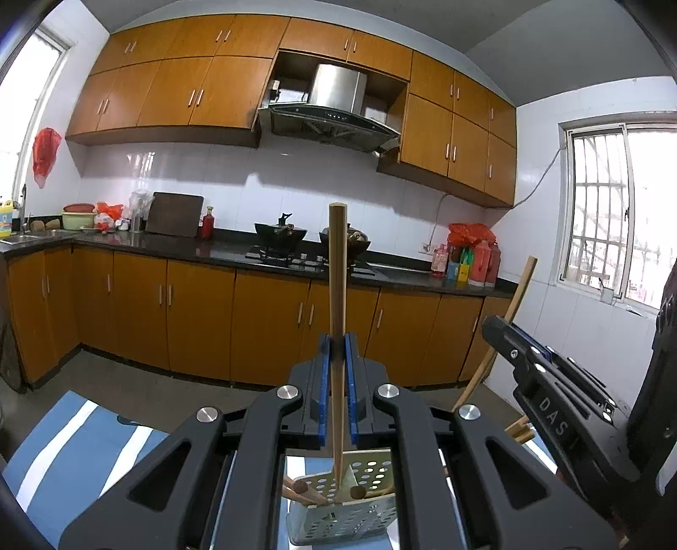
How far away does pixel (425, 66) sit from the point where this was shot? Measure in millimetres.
Somewhere near 1368 millimetres.
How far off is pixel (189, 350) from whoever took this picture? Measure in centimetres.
About 123.1 centimetres.
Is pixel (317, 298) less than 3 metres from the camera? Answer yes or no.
yes
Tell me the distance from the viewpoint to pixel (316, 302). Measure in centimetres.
Pixel (316, 302) sits about 133.1 centimetres away.
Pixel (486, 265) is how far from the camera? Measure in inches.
I'd estimate 69.1 inches.
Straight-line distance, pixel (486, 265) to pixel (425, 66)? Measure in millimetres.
That's roughly 1567 millimetres.
